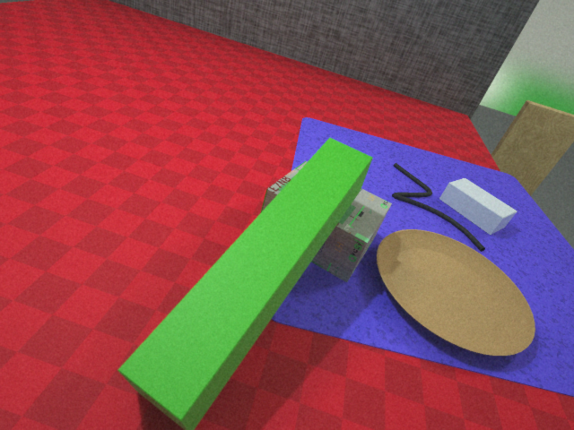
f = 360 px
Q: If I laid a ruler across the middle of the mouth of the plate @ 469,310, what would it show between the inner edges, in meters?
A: 0.154 m.
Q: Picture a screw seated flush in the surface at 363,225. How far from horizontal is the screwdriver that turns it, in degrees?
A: 90 deg.
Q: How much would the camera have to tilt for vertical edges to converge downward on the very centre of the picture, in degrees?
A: 54 deg.
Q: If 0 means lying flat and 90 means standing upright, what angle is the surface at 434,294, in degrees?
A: 0 deg.
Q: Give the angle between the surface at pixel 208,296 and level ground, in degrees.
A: 16 deg.
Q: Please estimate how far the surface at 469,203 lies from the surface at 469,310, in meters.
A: 0.192 m.
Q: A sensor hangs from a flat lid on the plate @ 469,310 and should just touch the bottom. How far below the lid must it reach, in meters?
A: 0.012 m.
